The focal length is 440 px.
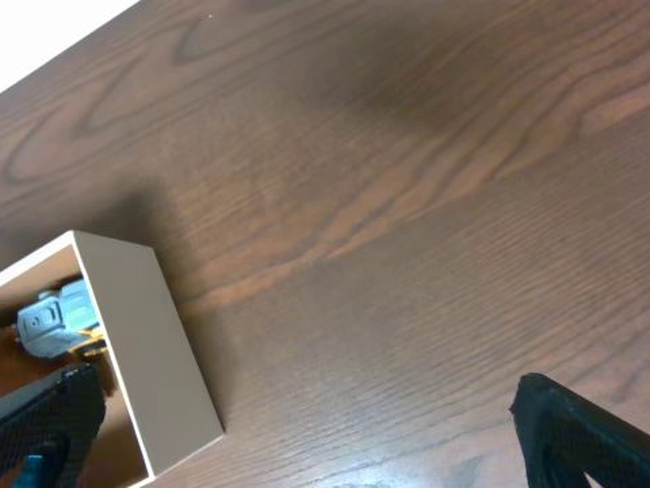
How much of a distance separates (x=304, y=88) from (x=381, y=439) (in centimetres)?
30.8

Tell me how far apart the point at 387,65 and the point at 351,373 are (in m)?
0.27

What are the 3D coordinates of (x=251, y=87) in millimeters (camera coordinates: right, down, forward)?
(-71, -150, 417)

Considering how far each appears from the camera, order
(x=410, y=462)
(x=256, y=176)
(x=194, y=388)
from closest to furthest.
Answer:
(x=410, y=462) → (x=194, y=388) → (x=256, y=176)

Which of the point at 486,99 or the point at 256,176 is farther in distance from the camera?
the point at 256,176

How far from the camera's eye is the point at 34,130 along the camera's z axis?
0.47 metres

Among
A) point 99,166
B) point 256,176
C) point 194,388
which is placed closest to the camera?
point 194,388

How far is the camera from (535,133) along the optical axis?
352 mm

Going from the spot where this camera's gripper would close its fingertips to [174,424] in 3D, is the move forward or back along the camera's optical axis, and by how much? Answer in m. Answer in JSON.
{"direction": "forward", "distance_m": 0.222}

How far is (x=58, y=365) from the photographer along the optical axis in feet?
1.22

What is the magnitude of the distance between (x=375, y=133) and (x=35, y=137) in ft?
1.23

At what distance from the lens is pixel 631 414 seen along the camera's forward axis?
0.31 metres

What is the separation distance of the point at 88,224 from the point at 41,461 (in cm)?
41.2

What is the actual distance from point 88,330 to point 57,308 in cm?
3.1

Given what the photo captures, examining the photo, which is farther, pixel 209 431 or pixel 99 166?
pixel 99 166

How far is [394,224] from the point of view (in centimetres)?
36.6

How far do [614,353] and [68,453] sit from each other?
0.35m

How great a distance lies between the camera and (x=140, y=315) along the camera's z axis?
1.116 ft

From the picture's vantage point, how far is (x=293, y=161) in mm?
396

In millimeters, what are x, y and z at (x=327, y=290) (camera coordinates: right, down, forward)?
(1, 39, 371)

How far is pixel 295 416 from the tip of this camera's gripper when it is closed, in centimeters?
28.8

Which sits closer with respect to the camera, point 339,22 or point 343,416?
point 343,416

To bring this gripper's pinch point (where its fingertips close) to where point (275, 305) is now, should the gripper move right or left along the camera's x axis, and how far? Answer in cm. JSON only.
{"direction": "left", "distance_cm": 3.8}

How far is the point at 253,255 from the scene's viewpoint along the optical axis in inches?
15.39

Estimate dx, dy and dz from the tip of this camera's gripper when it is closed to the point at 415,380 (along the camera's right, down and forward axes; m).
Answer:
(0.074, 0.071, 0.250)

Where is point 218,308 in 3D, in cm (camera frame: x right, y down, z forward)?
(-9.6, 5.8, 39.1)

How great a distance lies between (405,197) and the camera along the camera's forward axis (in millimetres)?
368
